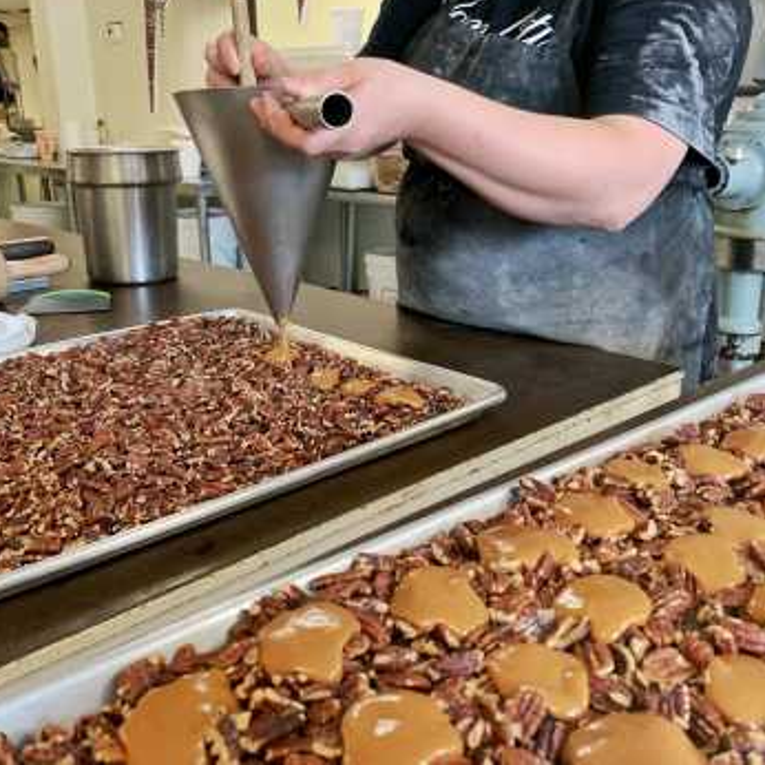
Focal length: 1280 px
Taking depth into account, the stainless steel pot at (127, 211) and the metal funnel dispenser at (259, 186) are sixty-one centimetres apart.
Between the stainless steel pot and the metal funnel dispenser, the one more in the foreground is the metal funnel dispenser.
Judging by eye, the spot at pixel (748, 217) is two hundred nine centimetres from the camera.
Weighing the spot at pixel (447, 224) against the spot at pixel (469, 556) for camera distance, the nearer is the spot at pixel (469, 556).
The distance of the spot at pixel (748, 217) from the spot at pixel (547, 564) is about one hundred twenty-two centimetres.
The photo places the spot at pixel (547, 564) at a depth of one hundred three centimetres.
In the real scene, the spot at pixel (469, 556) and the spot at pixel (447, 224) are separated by fifty-nine centimetres, point to point.
